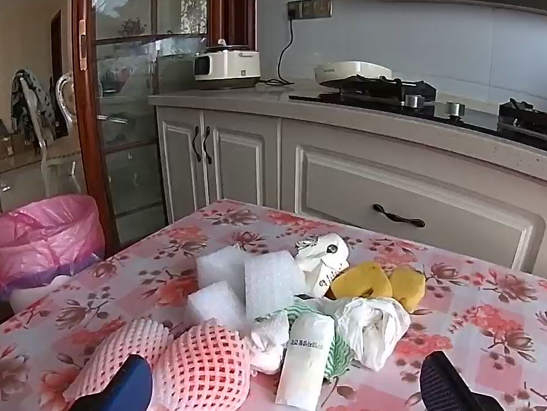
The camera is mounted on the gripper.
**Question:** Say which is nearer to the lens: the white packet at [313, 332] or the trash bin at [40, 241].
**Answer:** white packet

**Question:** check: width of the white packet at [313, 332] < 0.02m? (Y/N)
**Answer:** N

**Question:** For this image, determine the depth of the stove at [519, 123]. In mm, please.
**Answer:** 672

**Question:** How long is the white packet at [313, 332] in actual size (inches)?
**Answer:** 3.6

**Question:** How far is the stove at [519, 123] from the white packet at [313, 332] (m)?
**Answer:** 0.688

